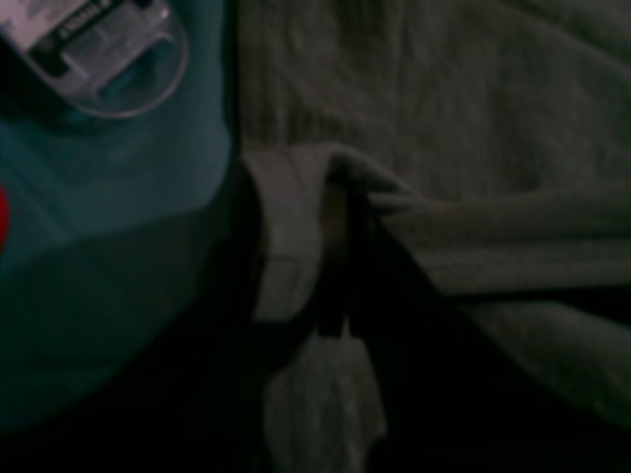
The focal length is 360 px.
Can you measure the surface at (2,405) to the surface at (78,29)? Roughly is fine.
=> ~0.13 m
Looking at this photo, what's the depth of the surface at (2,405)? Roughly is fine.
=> ~0.12 m
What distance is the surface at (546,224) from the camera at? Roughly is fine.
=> ~0.13 m
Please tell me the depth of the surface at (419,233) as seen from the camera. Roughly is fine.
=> ~0.13 m
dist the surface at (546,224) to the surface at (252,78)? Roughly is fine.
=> ~0.12 m
